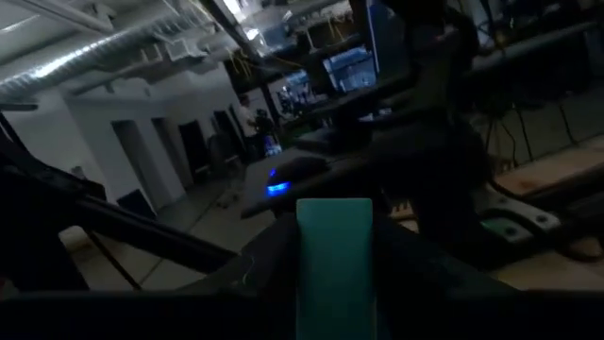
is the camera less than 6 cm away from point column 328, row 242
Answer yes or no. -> no
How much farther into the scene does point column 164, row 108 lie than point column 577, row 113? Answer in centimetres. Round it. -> about 250 cm
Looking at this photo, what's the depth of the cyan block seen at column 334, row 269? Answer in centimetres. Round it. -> about 9 cm
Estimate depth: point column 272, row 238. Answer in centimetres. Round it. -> about 8 cm
